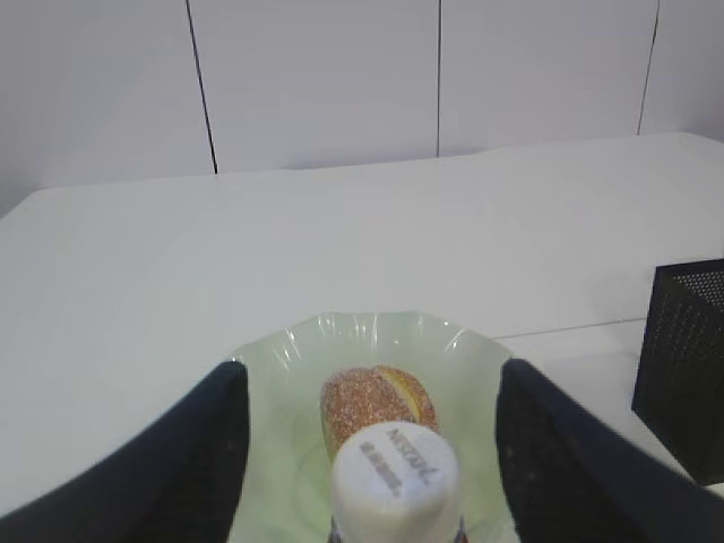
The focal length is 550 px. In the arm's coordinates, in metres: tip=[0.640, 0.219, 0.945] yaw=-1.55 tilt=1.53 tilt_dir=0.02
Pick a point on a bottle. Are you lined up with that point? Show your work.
Bottle: pixel (396, 472)
Going straight down, the gripper lands at: (372, 488)
Offset right in the image: about 0.006 m
Offset up in the image: about 0.005 m
Image right, in the arm's axes = (cos(yaw), sin(yaw)) = (cos(-1.55), sin(-1.55)) = (0.021, -1.000)
Image up, in the arm's axes = (-sin(yaw), cos(yaw)) = (1.000, 0.021)
Move = offset right * image right + offset up * image up = 0.006 * (0.021, -1.000) + 0.005 * (1.000, 0.021) = (0.005, -0.006) m
Goal = tip + move = (0.640, 0.219) + (0.005, -0.006) = (0.645, 0.213) m
Distance to move = sqrt(0.005^2 + (-0.006)^2) = 0.008 m
Lined up (within 0.02 m)? 0.008 < 0.02, so yes
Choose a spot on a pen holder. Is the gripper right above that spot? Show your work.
Pen holder: pixel (680, 381)
Going straight down, the gripper lands at: (372, 488)
Offset right in the image: about 0.184 m
Offset up in the image: about 0.179 m
Image right, in the arm's axes = (cos(yaw), sin(yaw)) = (cos(-1.55), sin(-1.55)) = (0.021, -1.000)
Image up, in the arm's axes = (-sin(yaw), cos(yaw)) = (1.000, 0.021)
Move = offset right * image right + offset up * image up = 0.184 * (0.021, -1.000) + 0.179 * (1.000, 0.021) = (0.183, -0.180) m
Goal = tip + move = (0.640, 0.219) + (0.183, -0.180) = (0.823, 0.039) m
Distance to move = sqrt(0.183^2 + (-0.180)^2) = 0.257 m
Lined up (within 0.02 m)? 0.257 >= 0.02, so no
